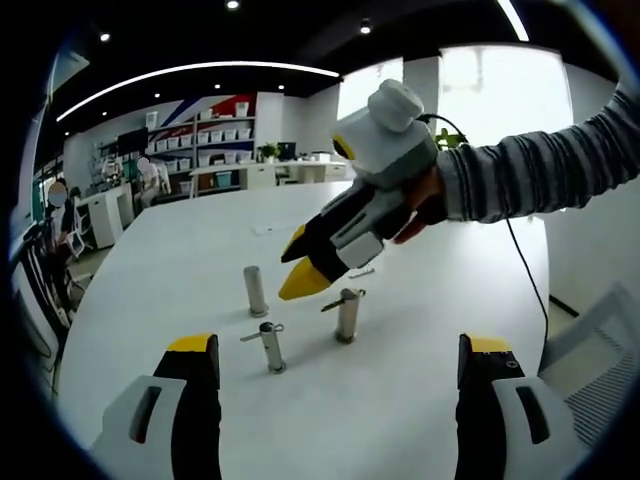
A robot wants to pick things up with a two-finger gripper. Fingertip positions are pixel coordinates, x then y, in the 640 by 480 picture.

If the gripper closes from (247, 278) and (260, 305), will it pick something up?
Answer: Yes

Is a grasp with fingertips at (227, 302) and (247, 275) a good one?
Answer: No

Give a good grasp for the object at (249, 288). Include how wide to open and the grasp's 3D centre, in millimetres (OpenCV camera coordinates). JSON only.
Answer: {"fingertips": [[233, 293], [276, 286]], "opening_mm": 54, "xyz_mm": [-95, 55, 240]}

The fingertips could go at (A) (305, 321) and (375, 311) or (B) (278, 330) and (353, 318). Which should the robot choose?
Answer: A

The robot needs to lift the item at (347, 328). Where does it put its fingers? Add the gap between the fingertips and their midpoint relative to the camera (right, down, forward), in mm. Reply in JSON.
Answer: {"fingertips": [[301, 322], [377, 308]], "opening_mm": 84, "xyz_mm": [9, 74, 211]}

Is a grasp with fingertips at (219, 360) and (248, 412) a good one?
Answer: No

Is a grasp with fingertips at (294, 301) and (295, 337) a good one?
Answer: No

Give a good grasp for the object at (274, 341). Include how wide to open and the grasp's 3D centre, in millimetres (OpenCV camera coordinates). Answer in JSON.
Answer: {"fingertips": [[254, 327], [286, 367]], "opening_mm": 57, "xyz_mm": [-58, 92, 170]}

